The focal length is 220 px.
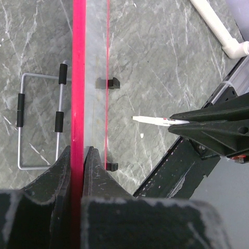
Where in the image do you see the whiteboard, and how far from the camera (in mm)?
[78,62], 94 mm

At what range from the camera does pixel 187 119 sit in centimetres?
29.0

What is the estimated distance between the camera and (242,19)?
0.645 metres

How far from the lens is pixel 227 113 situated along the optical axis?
0.880 feet

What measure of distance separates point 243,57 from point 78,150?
694 mm

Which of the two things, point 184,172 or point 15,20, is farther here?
point 184,172

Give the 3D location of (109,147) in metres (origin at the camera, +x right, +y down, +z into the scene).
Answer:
(-0.029, 0.044, 0.425)

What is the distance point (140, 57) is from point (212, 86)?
22.2cm

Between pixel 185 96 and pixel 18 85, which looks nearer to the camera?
pixel 18 85

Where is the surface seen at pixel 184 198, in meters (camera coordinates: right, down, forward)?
(0.132, 0.166, 0.525)

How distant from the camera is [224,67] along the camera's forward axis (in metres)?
0.613

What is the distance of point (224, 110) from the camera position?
0.268 metres

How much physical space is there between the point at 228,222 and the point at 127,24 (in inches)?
21.73

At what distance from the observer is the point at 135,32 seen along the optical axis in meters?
0.461

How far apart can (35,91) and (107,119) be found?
0.139 metres

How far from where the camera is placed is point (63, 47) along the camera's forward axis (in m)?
0.375

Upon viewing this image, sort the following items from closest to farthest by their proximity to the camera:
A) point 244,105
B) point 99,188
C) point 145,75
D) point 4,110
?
point 99,188 < point 244,105 < point 4,110 < point 145,75

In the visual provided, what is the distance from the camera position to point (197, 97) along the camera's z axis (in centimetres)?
55.9
